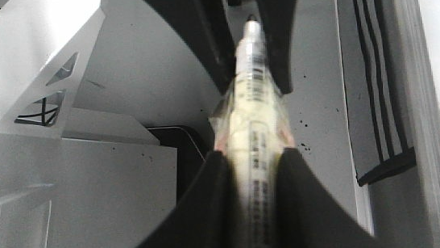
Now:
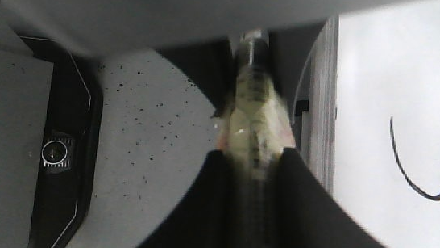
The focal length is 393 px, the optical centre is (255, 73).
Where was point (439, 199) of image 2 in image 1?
out of view
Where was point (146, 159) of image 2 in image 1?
hidden
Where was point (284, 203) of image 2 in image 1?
on the gripper
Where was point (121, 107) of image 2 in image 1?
hidden
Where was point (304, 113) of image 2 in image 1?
[411, 159]
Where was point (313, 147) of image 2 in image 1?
[429, 198]
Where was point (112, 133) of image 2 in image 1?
hidden
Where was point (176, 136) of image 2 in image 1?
hidden
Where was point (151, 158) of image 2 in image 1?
hidden
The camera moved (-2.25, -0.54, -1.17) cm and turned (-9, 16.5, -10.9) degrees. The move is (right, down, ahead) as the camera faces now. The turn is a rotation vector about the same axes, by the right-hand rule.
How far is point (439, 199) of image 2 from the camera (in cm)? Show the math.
Match in image 1: out of view, so can't triangulate
Depth ≈ 23.5 cm
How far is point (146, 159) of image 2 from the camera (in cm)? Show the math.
Match in image 1: hidden, so can't triangulate
Depth ≈ 103.4 cm
